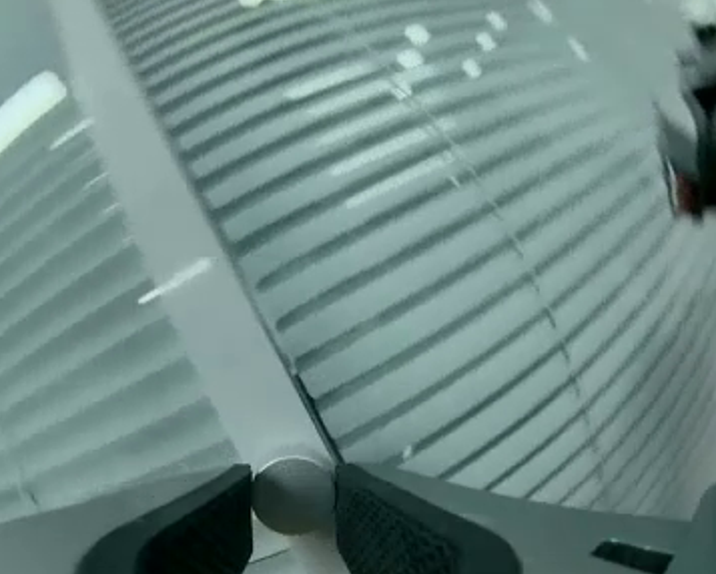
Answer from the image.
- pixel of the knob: column 291, row 496
